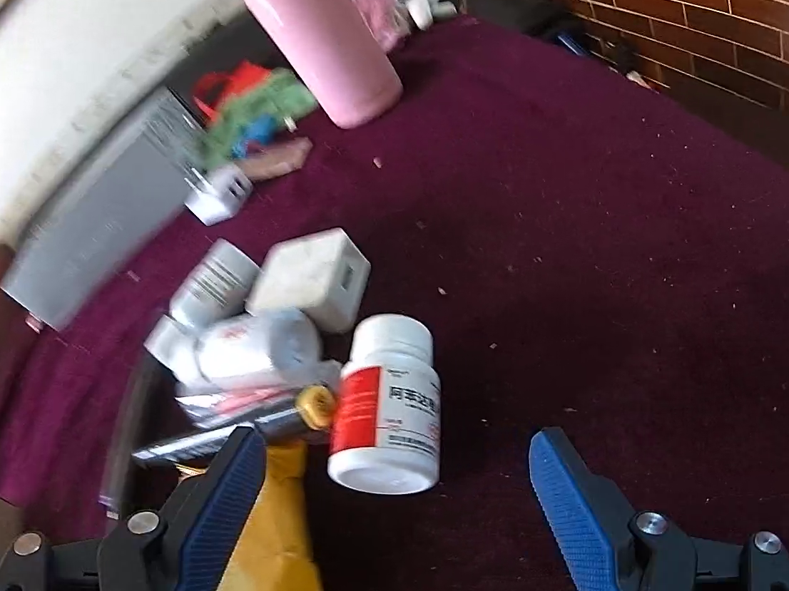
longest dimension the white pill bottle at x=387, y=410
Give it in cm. about 6.2 cm
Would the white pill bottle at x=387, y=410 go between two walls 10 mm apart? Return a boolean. false
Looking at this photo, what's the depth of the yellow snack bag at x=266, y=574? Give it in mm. about 125 mm
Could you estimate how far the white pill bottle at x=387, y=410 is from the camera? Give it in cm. about 13.4 cm
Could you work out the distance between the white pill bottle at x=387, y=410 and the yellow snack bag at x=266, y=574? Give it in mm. about 70 mm
